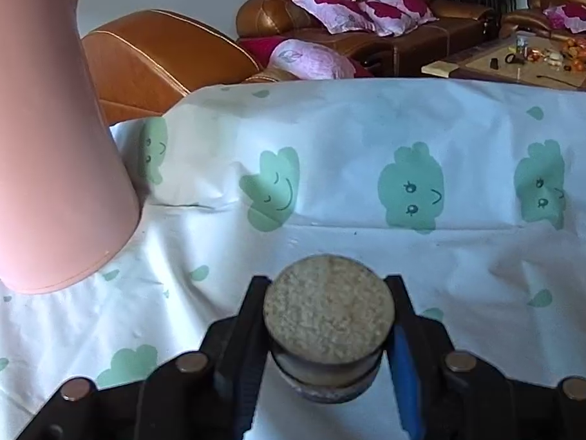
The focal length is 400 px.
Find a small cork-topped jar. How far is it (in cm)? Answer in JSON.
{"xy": [327, 306], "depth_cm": 9.5}
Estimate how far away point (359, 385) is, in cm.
9.5
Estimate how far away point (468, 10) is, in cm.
309.3
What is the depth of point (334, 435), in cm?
13.7
